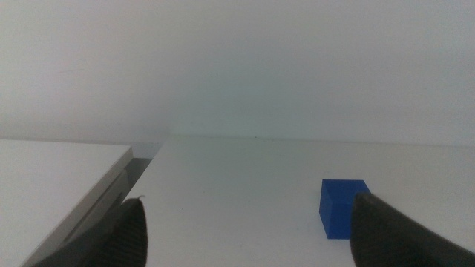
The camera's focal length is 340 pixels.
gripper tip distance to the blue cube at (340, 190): 309 millimeters
